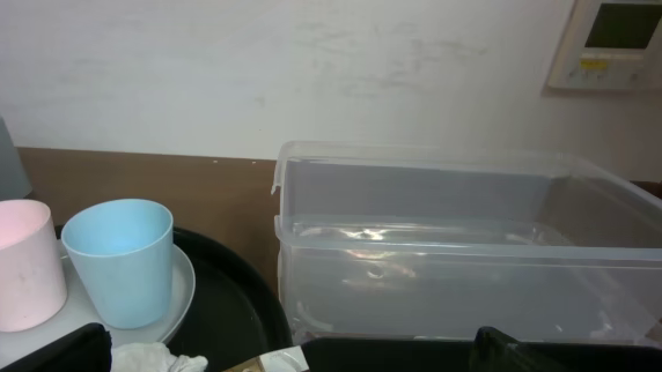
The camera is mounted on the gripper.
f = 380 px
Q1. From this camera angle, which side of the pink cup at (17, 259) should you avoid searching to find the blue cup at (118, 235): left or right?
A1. left

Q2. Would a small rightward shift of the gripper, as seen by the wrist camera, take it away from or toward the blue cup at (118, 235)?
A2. away from

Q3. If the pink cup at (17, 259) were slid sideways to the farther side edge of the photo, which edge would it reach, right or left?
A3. right

